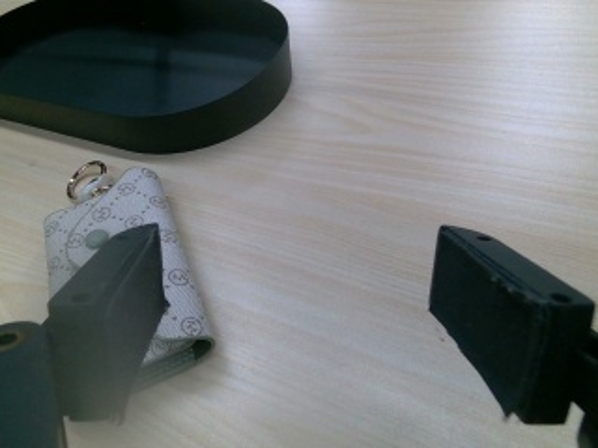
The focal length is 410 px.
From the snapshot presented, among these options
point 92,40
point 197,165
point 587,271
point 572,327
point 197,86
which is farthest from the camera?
point 92,40

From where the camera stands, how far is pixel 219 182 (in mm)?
230

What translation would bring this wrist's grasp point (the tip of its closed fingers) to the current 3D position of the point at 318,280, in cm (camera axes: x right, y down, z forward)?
(1.0, 1.9, 7.3)

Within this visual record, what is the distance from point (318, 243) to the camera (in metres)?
0.198

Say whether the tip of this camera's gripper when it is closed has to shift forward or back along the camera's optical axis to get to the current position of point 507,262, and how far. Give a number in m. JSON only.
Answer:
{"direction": "back", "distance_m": 0.032}

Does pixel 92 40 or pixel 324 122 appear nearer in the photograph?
pixel 324 122

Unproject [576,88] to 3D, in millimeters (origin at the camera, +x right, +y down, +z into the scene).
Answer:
(160, -79, 251)

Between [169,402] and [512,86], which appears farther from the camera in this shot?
[512,86]

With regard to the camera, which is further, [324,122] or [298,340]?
[324,122]

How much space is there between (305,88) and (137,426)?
8.79 inches

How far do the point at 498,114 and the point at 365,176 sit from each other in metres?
0.089

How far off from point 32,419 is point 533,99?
0.280m

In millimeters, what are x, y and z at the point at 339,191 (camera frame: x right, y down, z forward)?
(21, -17, 218)

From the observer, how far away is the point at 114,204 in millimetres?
189

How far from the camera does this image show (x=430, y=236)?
0.196 meters

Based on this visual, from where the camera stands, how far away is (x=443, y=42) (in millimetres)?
296

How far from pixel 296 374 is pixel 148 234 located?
0.096 metres

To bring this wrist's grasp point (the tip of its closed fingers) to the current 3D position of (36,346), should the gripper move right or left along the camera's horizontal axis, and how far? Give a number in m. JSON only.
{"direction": "left", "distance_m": 0.039}

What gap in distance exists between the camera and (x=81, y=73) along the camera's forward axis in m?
0.323

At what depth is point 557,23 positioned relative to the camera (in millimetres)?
295

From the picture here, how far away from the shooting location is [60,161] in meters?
0.255

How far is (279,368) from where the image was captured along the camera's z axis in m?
0.162

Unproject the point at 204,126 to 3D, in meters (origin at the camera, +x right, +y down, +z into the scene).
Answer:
(-0.056, -0.059, 0.238)

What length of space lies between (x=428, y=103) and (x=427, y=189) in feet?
0.233

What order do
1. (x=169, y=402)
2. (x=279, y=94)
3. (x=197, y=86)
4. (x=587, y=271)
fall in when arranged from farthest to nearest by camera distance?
1. (x=197, y=86)
2. (x=279, y=94)
3. (x=587, y=271)
4. (x=169, y=402)

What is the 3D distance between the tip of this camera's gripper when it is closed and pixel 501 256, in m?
0.051

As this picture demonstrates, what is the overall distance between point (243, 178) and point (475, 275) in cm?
16.4
